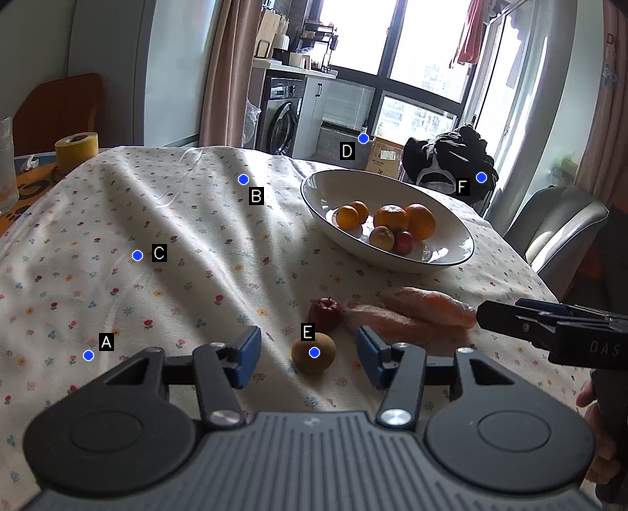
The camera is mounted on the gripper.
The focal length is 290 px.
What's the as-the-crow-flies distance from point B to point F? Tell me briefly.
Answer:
Best guess: 1062 mm.
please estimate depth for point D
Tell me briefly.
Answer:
About 2551 mm from the camera.
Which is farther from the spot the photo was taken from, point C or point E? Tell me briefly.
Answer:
Farther: point C
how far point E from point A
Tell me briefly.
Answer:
Close to 148 mm.
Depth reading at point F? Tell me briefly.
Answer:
Depth: 1022 mm.
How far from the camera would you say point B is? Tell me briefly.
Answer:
Depth: 364 mm.
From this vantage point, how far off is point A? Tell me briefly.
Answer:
I'd say 140 mm.
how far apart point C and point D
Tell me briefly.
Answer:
Around 2683 mm.
